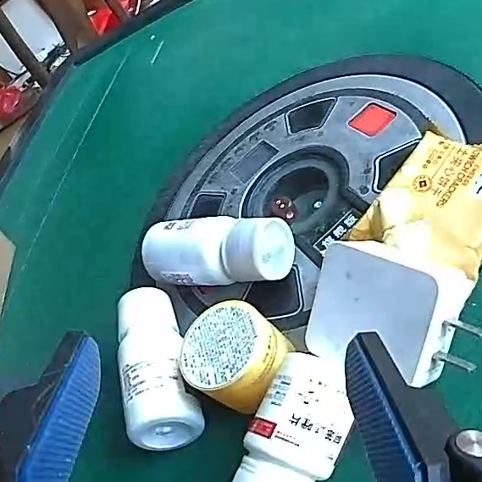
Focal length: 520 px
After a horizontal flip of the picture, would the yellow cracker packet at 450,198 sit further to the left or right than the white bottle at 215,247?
left
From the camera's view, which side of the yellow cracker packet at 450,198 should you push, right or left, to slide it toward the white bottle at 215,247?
right
